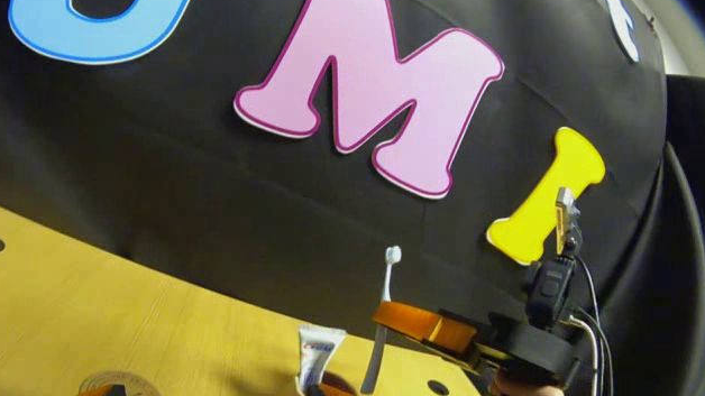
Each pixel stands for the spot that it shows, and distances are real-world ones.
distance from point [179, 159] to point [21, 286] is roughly 31 cm
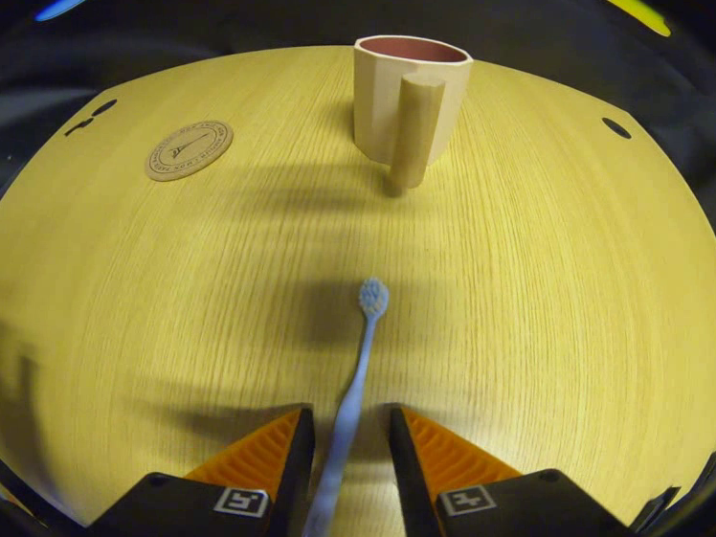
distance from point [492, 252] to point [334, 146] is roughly 15 cm
